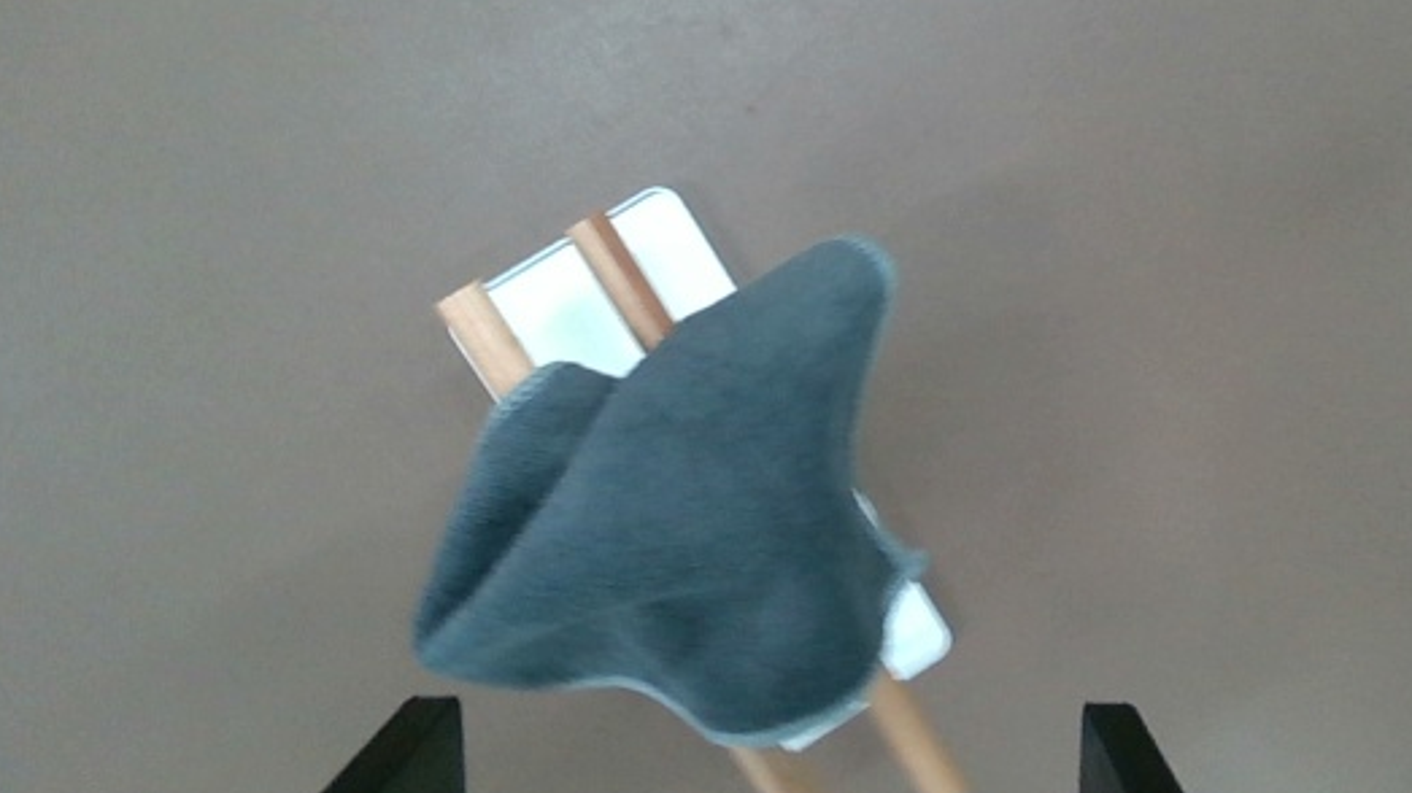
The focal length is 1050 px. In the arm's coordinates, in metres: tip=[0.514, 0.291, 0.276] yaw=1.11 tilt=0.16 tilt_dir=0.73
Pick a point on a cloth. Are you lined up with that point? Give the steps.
Cloth: pixel (662, 532)
Going straight down, the gripper lands at: (736, 480)
Error right in the picture ~ -0.021 m
Error up in the picture ~ -0.012 m
Picture right, in the arm's axes = (cos(yaw), sin(yaw)) = (cos(1.11), sin(1.11)) = (0.445, 0.896)
Picture up, in the arm's axes = (-sin(yaw), cos(yaw)) = (-0.896, 0.445)
Move = error right * picture right + error up * picture up = -0.021 * (0.445, 0.896) + (-0.012) * (-0.896, 0.445) = (0.001, -0.024) m
Target = tip + move = (0.514, 0.291) + (0.001, -0.024) = (0.515, 0.267) m
Length of the move = sqrt(0.001**2 + (-0.024)**2) = 0.024 m
Lined up (within 0.02 m)? 0.024 >= 0.02, so no
